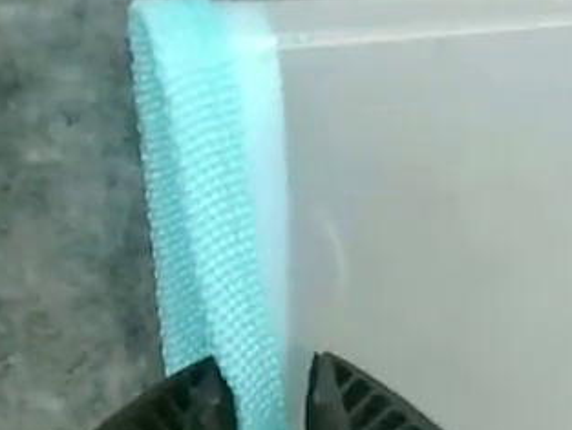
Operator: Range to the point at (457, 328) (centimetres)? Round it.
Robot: 15 cm
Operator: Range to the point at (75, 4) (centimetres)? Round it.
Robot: 13 cm
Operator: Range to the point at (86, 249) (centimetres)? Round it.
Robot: 13 cm
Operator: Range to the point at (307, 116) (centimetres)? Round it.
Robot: 14 cm
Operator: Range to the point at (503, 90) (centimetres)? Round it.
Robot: 15 cm
